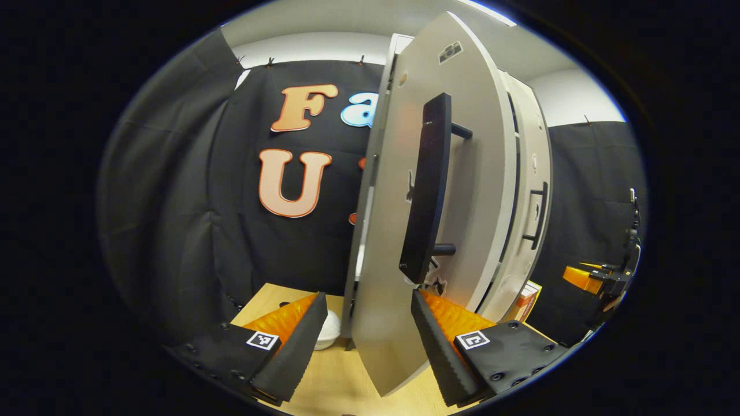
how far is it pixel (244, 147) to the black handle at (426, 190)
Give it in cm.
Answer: It comes to 92.2 cm.
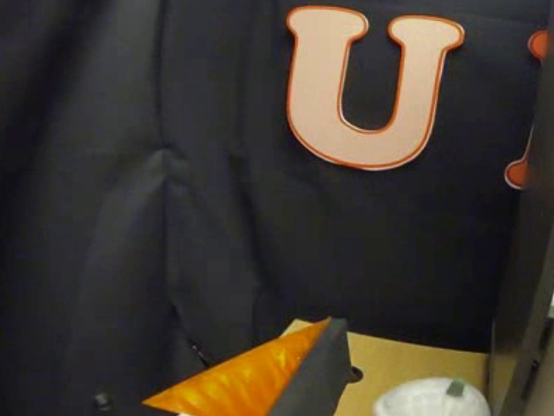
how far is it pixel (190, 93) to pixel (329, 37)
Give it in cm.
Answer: It comes to 32.9 cm.
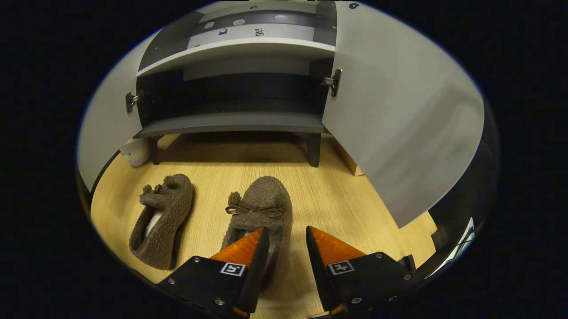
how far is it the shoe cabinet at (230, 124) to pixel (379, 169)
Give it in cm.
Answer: It comes to 25.4 cm.
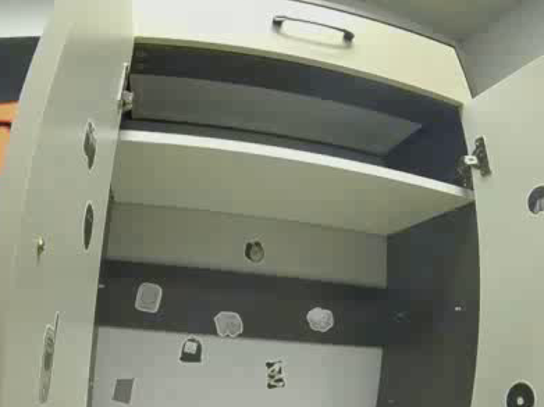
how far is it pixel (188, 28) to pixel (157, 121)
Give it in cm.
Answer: It comes to 24.6 cm.
